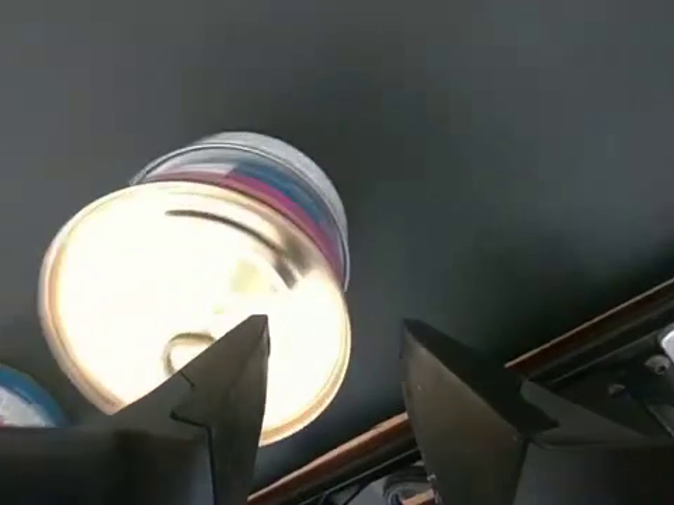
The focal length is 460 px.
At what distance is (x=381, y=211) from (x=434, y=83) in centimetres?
4.9

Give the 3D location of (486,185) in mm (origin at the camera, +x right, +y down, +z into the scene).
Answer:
(55, -25, 175)

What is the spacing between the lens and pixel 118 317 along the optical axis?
117 millimetres

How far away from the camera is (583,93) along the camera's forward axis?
0.529ft

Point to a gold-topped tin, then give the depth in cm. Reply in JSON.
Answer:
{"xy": [194, 316], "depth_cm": 11.6}

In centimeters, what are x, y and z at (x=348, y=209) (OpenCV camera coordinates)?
(0.4, -1.7, 17.9)

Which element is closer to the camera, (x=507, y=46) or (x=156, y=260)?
(x=156, y=260)

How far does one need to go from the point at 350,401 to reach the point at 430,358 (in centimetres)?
14.2

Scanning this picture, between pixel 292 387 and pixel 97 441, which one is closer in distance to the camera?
pixel 97 441

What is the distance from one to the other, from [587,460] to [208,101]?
0.517 ft

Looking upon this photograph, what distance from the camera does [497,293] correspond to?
19.3 cm

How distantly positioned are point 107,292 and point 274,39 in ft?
0.334

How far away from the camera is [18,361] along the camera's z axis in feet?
0.715

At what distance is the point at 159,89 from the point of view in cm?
16.3

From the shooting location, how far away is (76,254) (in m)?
0.110

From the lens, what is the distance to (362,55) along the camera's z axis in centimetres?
15.8

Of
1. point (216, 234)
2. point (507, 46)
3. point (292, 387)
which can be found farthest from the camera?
point (507, 46)

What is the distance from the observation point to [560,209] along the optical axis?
17.8 centimetres
